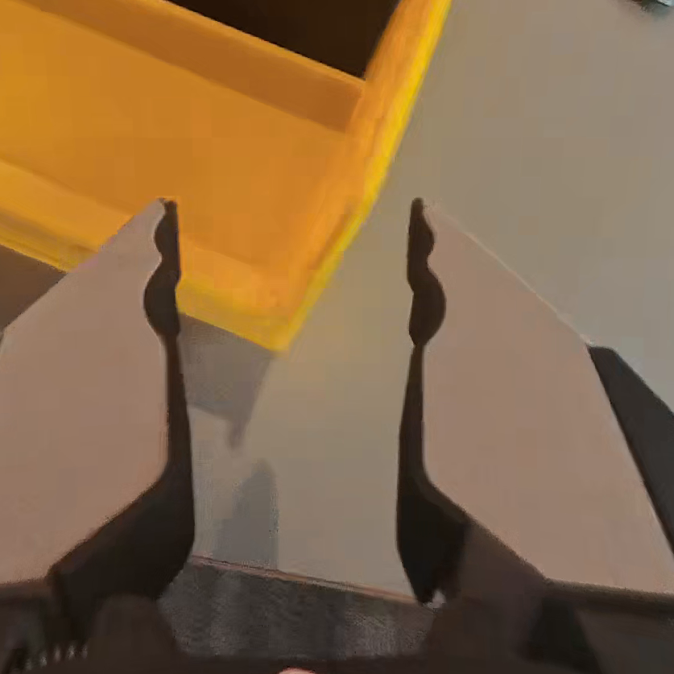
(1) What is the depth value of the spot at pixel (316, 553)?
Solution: about 0.225 meters
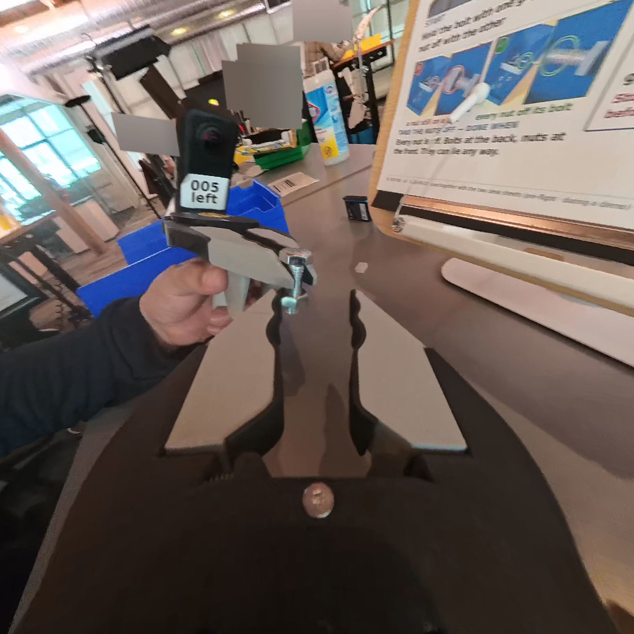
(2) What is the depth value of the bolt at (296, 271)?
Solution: about 0.145 meters
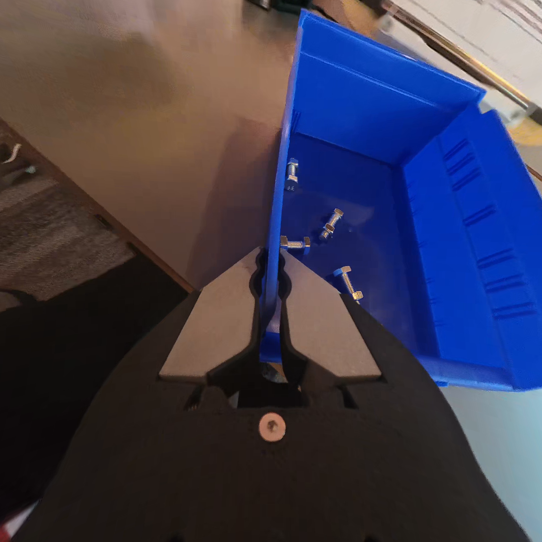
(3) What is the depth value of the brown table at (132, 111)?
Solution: about 0.240 meters
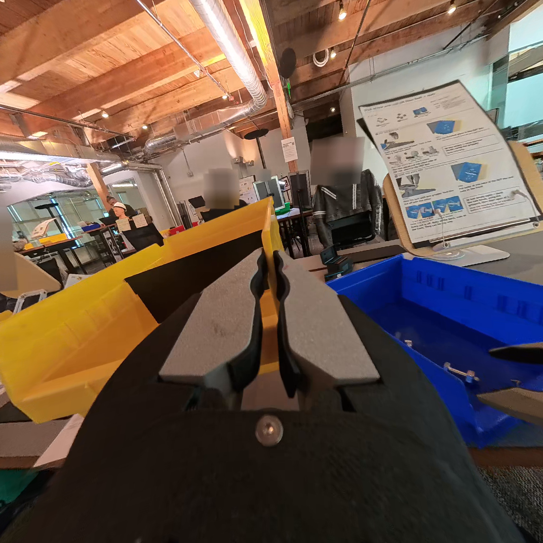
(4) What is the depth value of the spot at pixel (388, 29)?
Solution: about 4.680 meters
